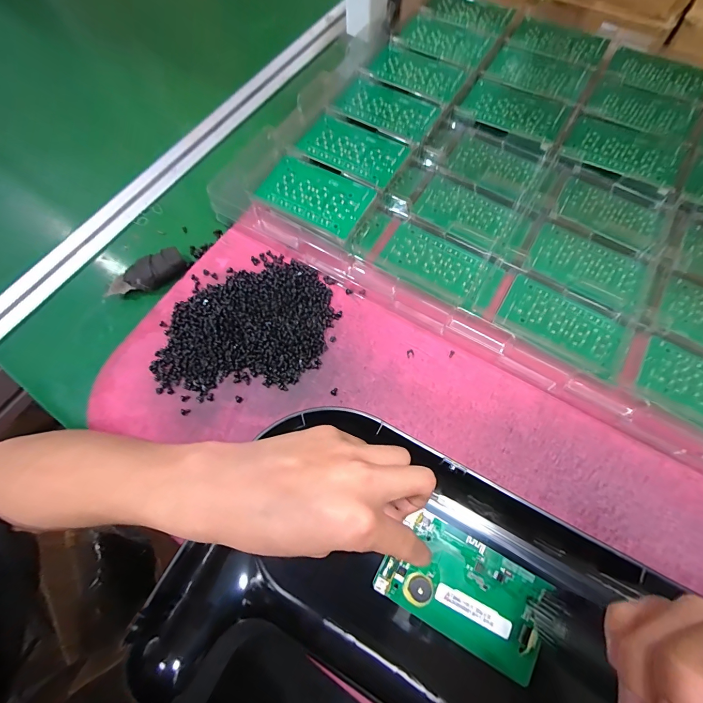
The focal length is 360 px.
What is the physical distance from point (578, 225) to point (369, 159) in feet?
0.689

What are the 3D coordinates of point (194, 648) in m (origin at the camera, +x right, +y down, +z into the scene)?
(-0.100, 0.190, 0.230)

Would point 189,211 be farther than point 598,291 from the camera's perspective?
Yes

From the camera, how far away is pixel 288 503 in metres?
0.189

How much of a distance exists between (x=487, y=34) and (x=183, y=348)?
0.499 m

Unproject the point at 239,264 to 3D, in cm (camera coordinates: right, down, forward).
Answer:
(-10.7, -8.3, 34.2)

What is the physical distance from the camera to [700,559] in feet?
0.814

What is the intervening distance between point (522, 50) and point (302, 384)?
0.465m

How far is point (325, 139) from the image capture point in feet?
1.206

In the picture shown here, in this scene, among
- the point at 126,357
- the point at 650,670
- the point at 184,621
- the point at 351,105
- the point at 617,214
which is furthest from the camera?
the point at 351,105

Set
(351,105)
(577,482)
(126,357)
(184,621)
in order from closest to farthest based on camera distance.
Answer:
1. (184,621)
2. (577,482)
3. (126,357)
4. (351,105)

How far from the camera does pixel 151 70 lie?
93.0 cm

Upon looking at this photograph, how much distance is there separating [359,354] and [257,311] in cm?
9.6

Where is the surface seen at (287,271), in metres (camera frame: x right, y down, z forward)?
(-0.059, -0.074, 0.330)

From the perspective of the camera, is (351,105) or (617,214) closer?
(617,214)

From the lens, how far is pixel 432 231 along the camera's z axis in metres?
0.342

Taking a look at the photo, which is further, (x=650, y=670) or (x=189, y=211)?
(x=189, y=211)

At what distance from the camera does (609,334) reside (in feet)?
0.986

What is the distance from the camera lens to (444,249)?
1.094 feet

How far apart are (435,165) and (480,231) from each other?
90mm

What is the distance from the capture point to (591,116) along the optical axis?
38.0 centimetres

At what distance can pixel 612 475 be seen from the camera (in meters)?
0.269

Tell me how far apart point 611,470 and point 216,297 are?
34.8cm
